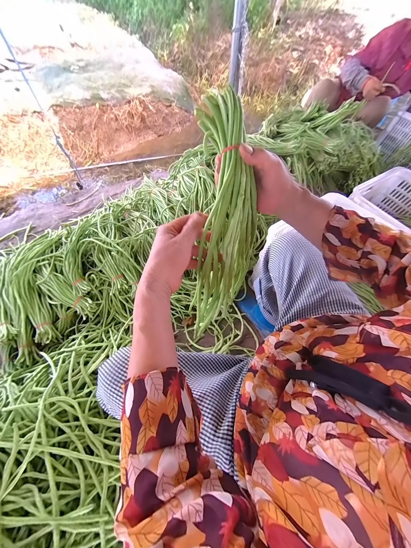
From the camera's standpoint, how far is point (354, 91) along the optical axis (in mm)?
1185

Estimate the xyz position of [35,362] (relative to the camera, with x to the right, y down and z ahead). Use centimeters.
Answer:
(-57.2, 29.7, 66.2)

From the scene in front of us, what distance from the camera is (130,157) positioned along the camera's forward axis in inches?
94.41

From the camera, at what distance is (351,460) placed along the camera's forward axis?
13.5 cm

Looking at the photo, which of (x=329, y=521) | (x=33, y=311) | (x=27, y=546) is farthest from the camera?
(x=33, y=311)

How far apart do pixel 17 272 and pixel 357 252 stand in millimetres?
993

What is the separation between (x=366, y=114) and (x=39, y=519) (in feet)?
7.162

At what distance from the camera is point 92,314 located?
71.5 centimetres

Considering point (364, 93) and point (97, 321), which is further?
point (364, 93)

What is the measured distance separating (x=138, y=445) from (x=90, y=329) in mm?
635

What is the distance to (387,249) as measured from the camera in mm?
271

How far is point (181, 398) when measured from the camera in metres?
0.207

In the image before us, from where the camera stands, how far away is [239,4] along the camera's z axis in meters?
1.047

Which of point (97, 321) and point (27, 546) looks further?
point (97, 321)

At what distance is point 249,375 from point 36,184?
103.84 inches

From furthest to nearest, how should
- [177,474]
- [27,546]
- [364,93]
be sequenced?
1. [364,93]
2. [27,546]
3. [177,474]

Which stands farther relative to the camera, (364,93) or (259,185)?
(364,93)

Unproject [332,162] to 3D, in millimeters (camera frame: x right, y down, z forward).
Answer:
(559, -489, 862)

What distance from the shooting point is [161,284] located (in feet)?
0.750

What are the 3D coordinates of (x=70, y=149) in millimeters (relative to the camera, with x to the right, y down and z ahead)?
(-1481, -1362, 2151)

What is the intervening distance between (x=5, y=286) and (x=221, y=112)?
0.967 metres

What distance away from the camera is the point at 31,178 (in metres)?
2.026

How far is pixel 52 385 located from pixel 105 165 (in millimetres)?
2320
